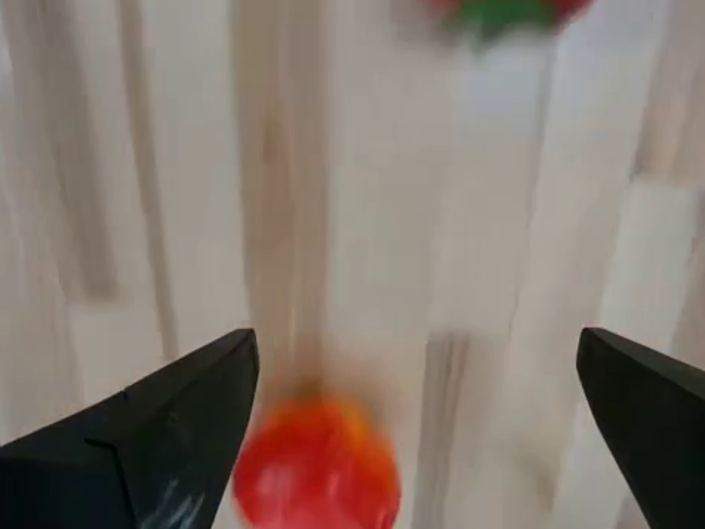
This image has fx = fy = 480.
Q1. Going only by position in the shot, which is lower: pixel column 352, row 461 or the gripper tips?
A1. pixel column 352, row 461

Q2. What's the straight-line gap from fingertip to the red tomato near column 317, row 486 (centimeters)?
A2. ~12.9 centimeters

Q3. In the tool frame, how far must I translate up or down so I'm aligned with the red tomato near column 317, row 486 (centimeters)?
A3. 10.5 centimeters down

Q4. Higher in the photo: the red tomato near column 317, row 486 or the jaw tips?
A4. the jaw tips

